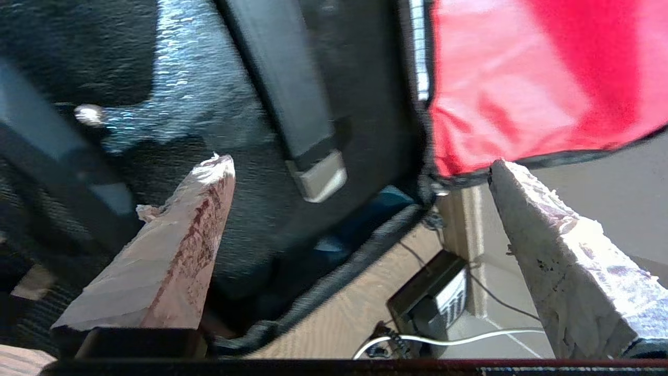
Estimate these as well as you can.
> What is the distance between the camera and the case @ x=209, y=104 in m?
0.154 metres
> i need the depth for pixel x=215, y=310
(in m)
0.189 metres
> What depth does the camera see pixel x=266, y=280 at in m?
0.213 metres
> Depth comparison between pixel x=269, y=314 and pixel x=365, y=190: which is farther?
pixel x=365, y=190
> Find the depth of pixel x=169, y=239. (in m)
0.079 metres
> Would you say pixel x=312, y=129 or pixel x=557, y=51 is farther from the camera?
pixel x=557, y=51
